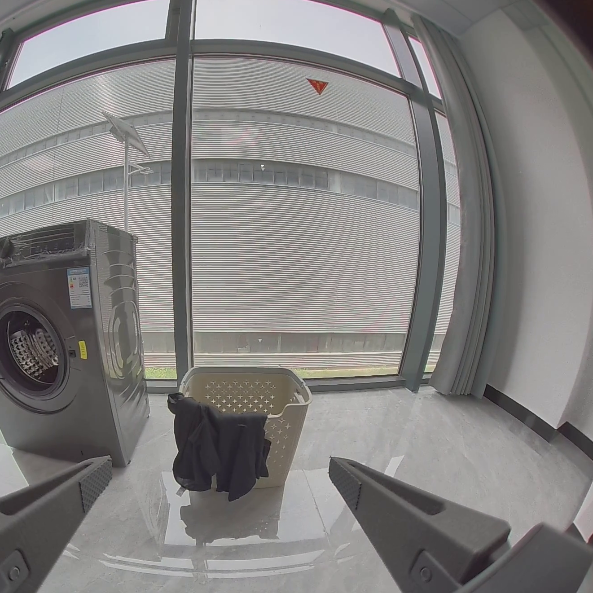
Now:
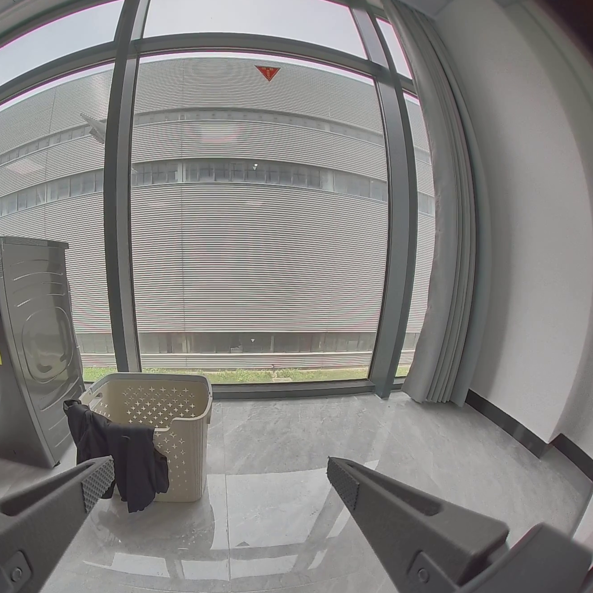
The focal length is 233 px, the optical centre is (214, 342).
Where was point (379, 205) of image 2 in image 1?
[412, 216]
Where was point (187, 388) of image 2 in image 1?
[270, 380]
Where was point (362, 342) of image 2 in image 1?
[395, 340]
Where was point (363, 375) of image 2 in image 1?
[394, 371]
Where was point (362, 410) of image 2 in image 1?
[398, 401]
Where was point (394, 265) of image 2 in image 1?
[425, 271]
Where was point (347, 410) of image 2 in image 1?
[385, 402]
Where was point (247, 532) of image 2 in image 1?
[333, 507]
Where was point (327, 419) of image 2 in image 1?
[371, 410]
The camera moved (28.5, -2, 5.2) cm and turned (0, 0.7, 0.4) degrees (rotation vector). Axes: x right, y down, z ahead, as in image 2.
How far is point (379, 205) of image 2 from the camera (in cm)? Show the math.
In image 1: (412, 216)
Lens distortion: too large to triangulate
Estimated depth ~ 101.9 cm
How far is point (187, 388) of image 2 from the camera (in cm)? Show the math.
In image 1: (270, 380)
Lens distortion: small
Without the rotation = (270, 380) rotated by (0, -0.7, -0.4) degrees = (267, 380)
Shift in x = 267 - 187 = 80 px
Pixels from centre = 267 - 214 = 53 px
Depth = (focal length * move right - pixels from centre * move ahead) / shift = (233 * 28.5 - 53 * 5.2) / 80 = (6640.5 - 275.6) / 80 = 6364.9 / 80 = 79.6 cm
